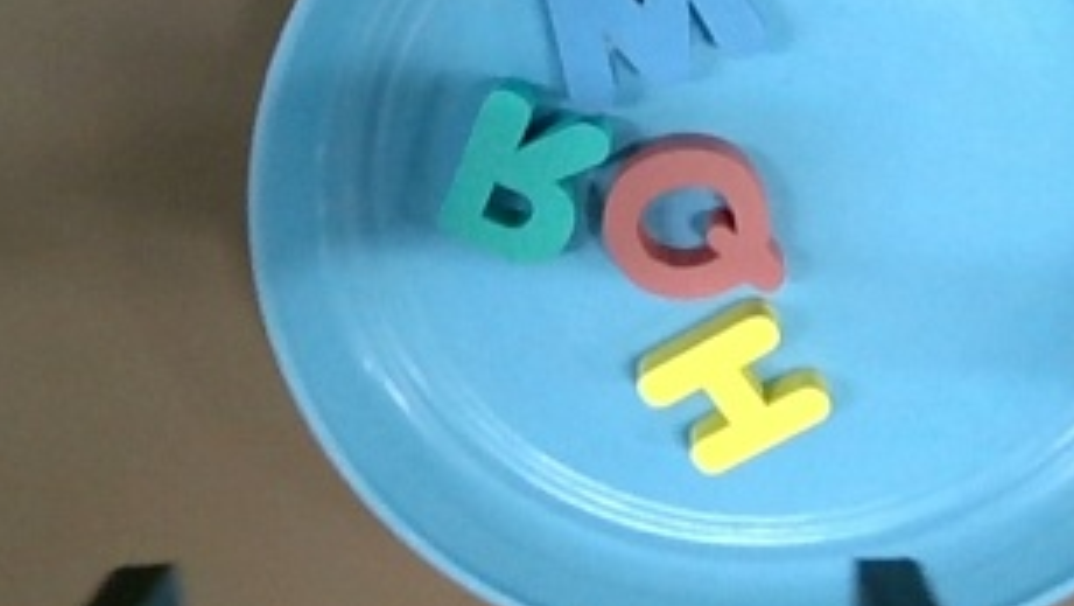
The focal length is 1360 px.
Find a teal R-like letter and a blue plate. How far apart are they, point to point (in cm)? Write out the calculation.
Teal R-like letter: at (512, 204), depth ≈ 26.9 cm
Blue plate: at (1033, 106), depth ≈ 26.0 cm
Offset in the image plane ≈ 10.2 cm
Depth offset = 26.9 - 26.0 = 0.9 cm
Distance = √(offset in the image plane² + depth offset²) = √(10.2² + 0.9²) = 10.2 cm
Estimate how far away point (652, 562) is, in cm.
28.9
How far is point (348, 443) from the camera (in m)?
0.266
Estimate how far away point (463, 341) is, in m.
0.276
